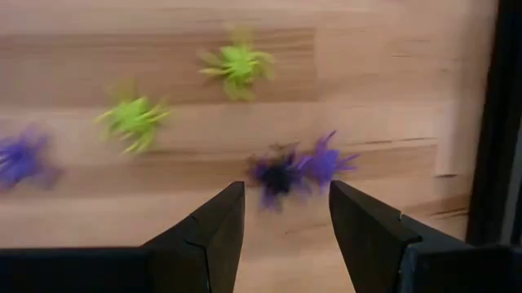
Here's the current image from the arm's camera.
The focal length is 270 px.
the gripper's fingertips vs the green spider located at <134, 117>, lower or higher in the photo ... lower
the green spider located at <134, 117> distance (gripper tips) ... 8 cm
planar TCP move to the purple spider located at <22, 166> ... 13 cm to the left and 0 cm up
